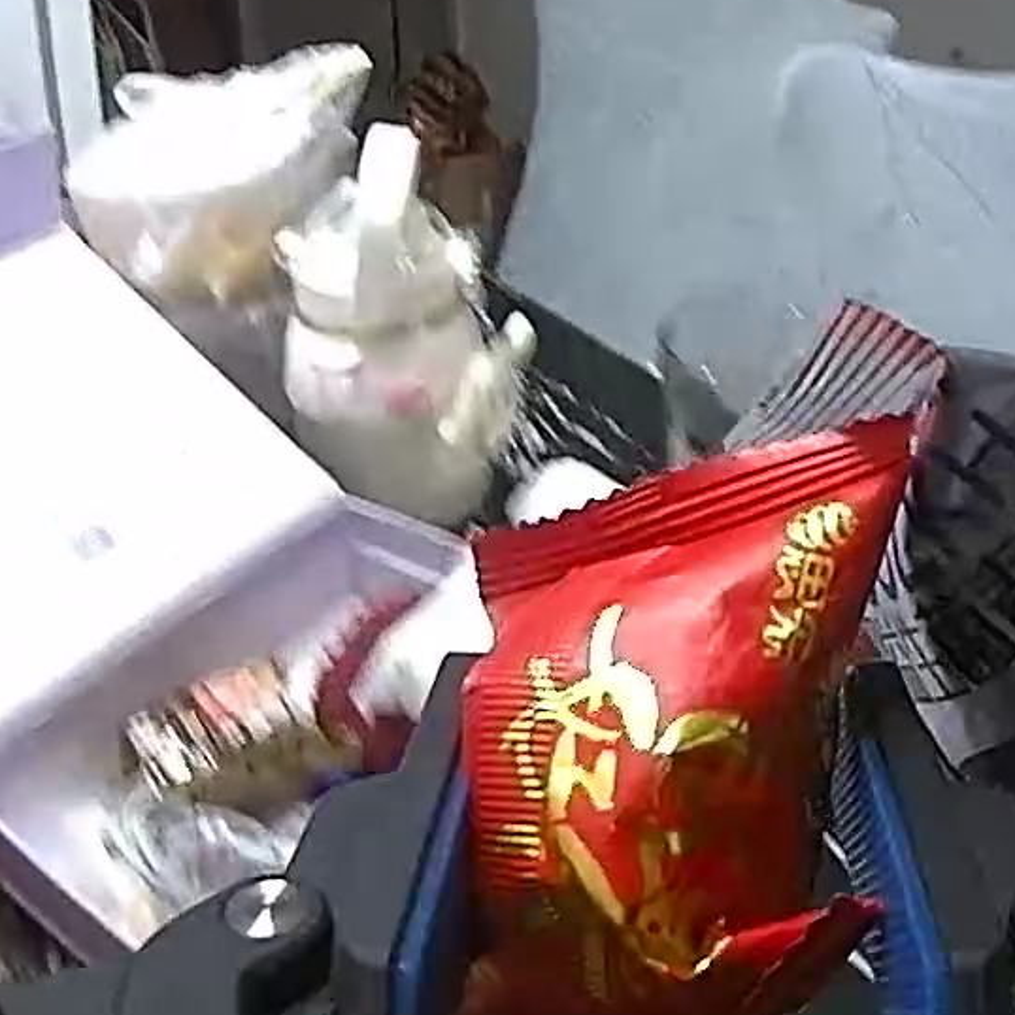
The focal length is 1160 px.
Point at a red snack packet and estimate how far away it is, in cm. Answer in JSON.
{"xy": [646, 766], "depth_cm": 9.0}
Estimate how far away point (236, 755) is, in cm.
37.4
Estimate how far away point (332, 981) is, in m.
0.072
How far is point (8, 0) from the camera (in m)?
0.928
